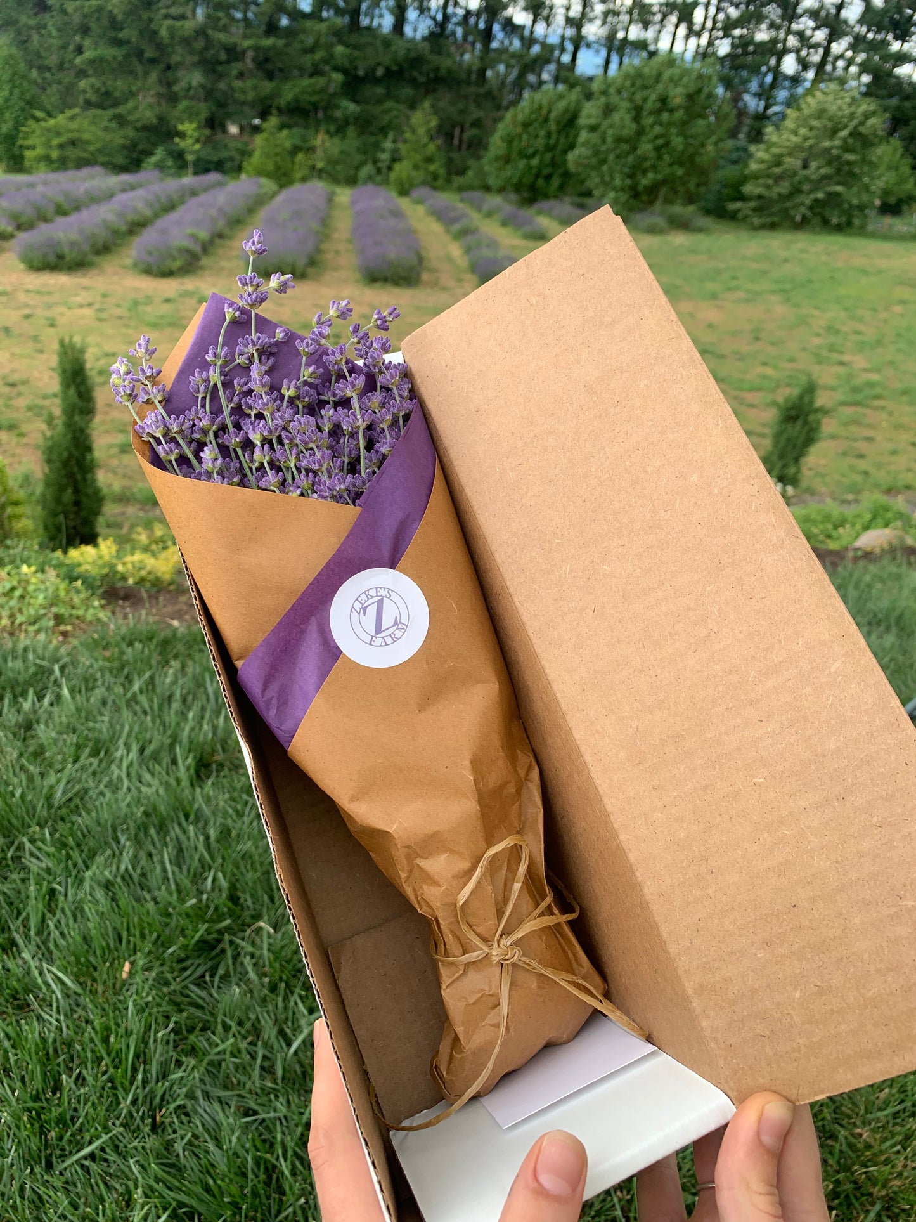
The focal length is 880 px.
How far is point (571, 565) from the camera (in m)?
0.331
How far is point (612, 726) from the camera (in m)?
0.317
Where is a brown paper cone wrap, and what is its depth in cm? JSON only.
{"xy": [407, 754], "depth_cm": 33.6}
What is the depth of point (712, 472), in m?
0.313
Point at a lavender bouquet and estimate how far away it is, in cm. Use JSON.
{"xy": [367, 647], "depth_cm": 32.8}
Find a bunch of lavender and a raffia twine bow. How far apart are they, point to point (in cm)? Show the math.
Bunch of lavender: pixel (283, 418), depth ≈ 33.0 cm
Raffia twine bow: pixel (511, 961), depth ≈ 34.9 cm
Gap across the image ≈ 22.9 cm
Depth gap = 34.9 - 33.0 = 1.9 cm
Distance = √(gap across the image² + depth gap²) = √(22.9² + 1.9²) = 23.0 cm
